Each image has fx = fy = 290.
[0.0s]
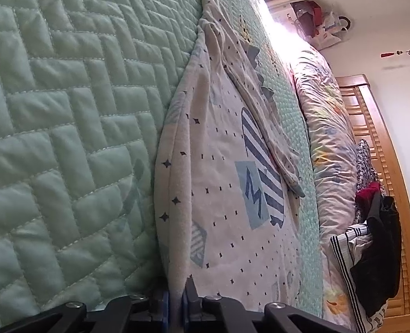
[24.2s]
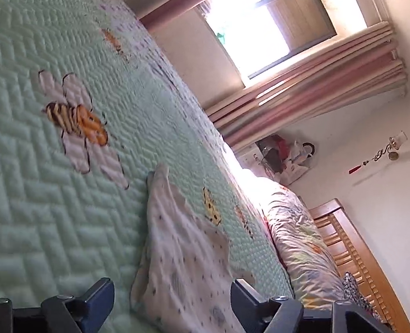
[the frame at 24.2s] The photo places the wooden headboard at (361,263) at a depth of 153.7 centimetres.
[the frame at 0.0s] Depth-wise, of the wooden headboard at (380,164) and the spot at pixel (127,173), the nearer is the spot at pixel (127,173).
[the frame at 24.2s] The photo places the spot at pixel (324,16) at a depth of 290.5 centimetres.
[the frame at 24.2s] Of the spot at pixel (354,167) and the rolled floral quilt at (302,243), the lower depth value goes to the rolled floral quilt at (302,243).
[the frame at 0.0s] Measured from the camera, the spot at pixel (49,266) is 8.6 centimetres away.
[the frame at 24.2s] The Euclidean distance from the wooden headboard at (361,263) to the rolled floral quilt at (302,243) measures 60.8 centimetres.
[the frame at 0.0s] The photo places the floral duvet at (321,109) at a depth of 125.8 centimetres.
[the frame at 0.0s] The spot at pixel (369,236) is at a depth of 87.6 centimetres.
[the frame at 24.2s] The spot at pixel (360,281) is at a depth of 144.1 centimetres.
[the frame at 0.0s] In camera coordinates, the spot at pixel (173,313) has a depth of 11.6 centimetres.
